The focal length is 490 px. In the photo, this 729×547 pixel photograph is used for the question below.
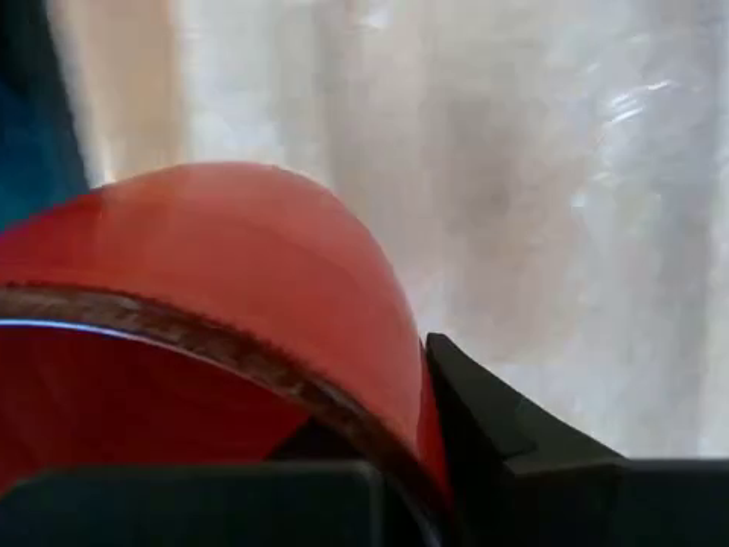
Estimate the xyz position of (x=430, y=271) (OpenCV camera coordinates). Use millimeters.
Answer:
(22, -1, 166)

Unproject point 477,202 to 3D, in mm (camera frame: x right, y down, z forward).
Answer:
(36, -22, 157)

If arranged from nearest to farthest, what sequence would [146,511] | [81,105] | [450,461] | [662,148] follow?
[146,511] → [450,461] → [662,148] → [81,105]

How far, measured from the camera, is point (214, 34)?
0.544 feet

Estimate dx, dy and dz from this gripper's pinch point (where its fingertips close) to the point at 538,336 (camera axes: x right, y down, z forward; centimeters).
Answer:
(4.6, 0.2, 5.3)

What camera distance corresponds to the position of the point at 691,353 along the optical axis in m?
0.152

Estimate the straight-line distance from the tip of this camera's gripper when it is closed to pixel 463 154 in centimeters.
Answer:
7.5

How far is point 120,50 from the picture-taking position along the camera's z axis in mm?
176

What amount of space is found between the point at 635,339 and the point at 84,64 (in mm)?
215

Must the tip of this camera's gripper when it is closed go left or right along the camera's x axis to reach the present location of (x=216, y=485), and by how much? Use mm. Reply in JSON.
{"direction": "left", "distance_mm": 21}

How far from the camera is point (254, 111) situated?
169mm

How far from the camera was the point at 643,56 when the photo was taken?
0.447 feet

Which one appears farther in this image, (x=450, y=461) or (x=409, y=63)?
(x=409, y=63)

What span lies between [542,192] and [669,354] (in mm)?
65

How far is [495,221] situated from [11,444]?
139 millimetres

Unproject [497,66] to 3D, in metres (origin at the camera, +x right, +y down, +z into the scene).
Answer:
(0.040, -0.062, 0.146)

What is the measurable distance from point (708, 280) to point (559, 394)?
0.057 meters

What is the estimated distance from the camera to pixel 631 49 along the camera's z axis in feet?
0.448

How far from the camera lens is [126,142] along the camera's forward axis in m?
0.184

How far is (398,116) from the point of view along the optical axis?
6.18 inches

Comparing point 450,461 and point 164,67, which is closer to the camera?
point 450,461

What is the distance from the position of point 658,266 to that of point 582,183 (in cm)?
3.4

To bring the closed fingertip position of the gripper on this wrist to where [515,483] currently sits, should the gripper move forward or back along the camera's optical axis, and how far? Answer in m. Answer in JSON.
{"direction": "back", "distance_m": 0.055}

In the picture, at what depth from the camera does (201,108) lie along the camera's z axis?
17.3cm

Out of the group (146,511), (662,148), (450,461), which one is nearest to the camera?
(146,511)

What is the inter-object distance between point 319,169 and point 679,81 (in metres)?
0.109
